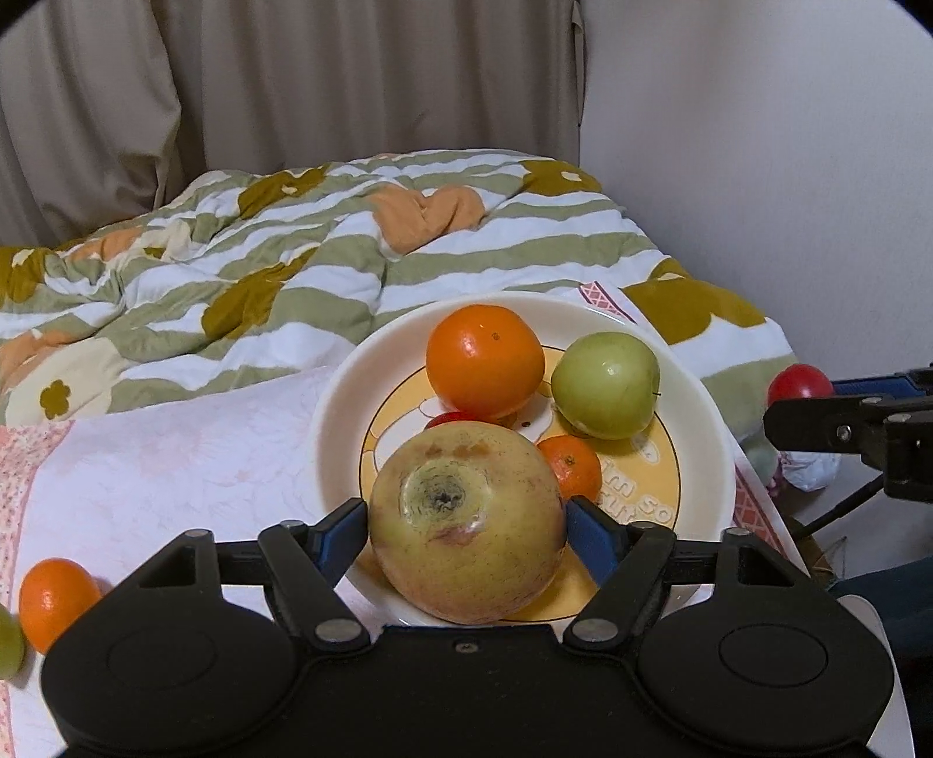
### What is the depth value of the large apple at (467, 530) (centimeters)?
12.2 centimeters

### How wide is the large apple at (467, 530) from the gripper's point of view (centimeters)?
6.3 centimeters

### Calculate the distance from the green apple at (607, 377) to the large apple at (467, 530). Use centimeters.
10.7 centimeters

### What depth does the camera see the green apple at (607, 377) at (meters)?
0.192 meters

